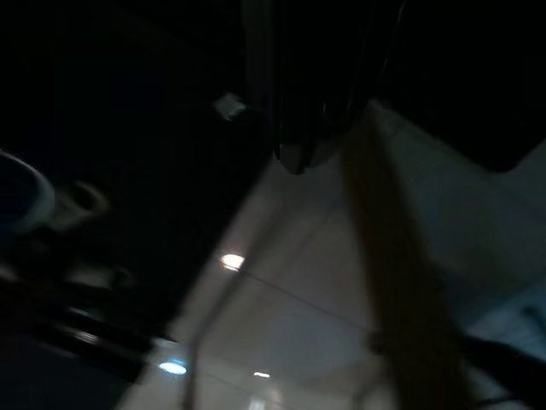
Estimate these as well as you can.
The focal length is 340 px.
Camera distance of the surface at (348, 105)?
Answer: ~0.077 meters.
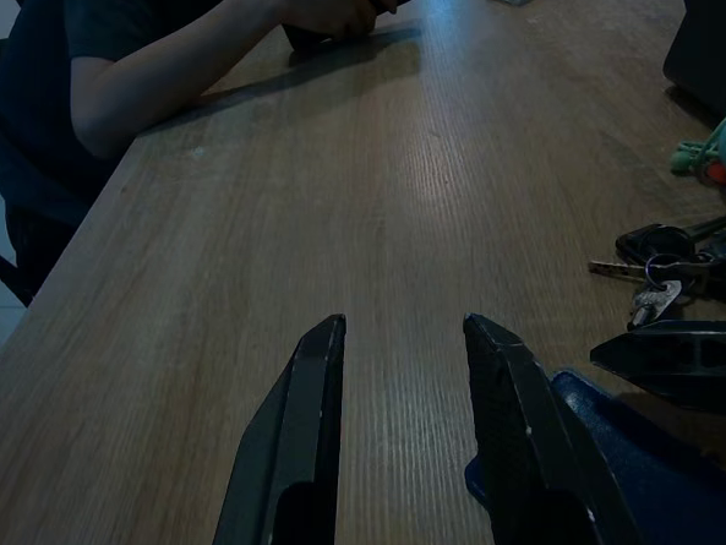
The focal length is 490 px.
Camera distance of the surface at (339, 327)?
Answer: ~0.103 meters.
